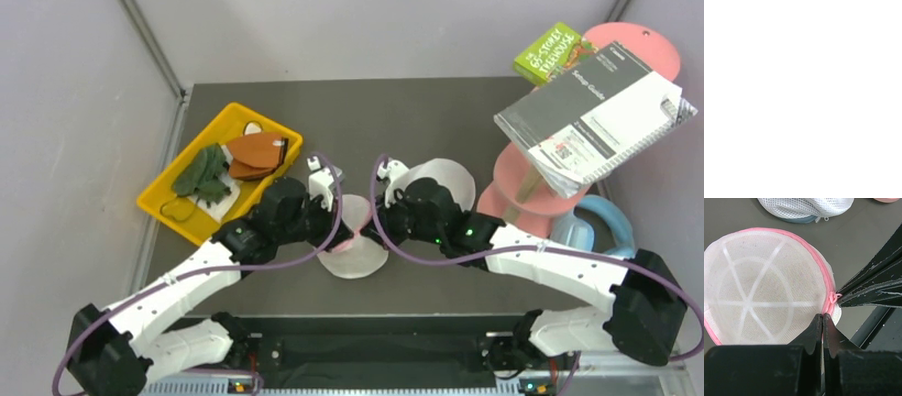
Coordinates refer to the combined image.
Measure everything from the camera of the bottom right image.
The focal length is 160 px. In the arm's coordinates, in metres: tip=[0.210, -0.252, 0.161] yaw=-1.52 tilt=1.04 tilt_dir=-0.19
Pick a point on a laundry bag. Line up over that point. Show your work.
Laundry bag: at (758, 293)
Spot straight below the gripper: (792, 317)
Error right in the picture ≈ -0.057 m
Error up in the picture ≈ 0.024 m
Picture right, in the arm's axes = (cos(yaw), sin(yaw)) = (cos(-1.52), sin(-1.52)) = (0.051, -0.999)
Picture up, in the arm's axes = (-sin(yaw), cos(yaw)) = (0.999, 0.051)
Move = error right * picture right + error up * picture up = -0.057 * (0.051, -0.999) + 0.024 * (0.999, 0.051) = (0.021, 0.058) m
Goal = tip + move = (0.210, -0.252) + (0.021, 0.058) = (0.231, -0.194) m
Length of the move = sqrt(0.021^2 + 0.058^2) = 0.062 m
Lined up before moving (within 0.02 m)? 0.062 >= 0.02, so no
